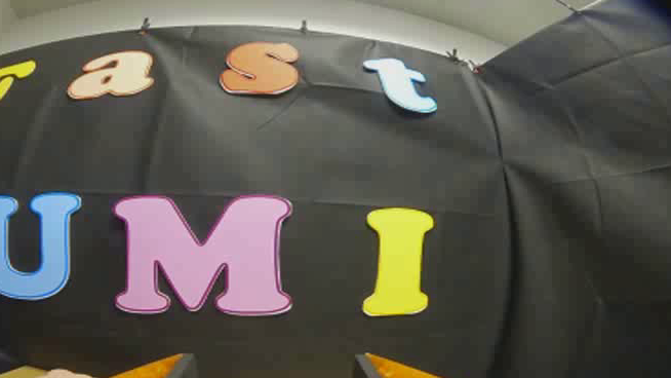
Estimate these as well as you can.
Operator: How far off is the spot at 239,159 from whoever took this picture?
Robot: It's about 627 mm away.
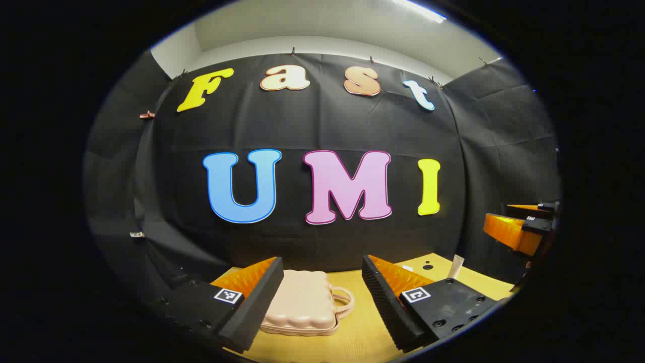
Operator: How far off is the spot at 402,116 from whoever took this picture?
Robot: It's about 687 mm away.
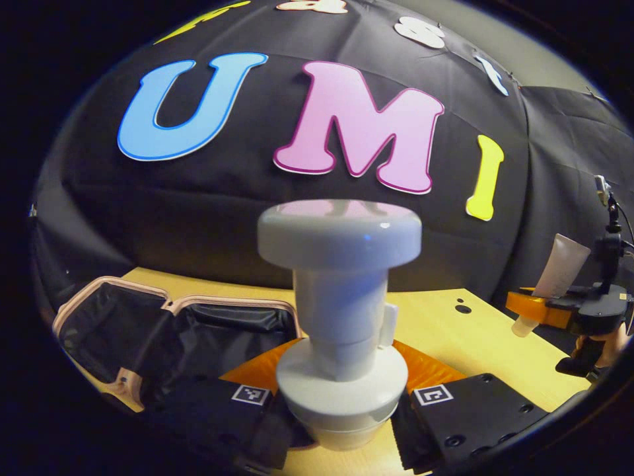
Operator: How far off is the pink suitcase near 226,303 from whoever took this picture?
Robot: It's about 367 mm away.
